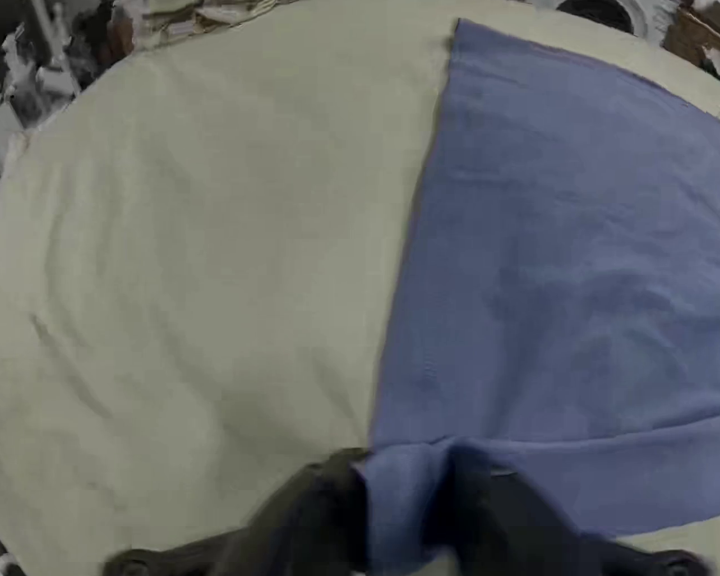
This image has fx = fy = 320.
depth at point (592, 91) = 7.8 inches
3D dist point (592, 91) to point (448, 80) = 5.3 inches
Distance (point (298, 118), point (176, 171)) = 3.6 inches
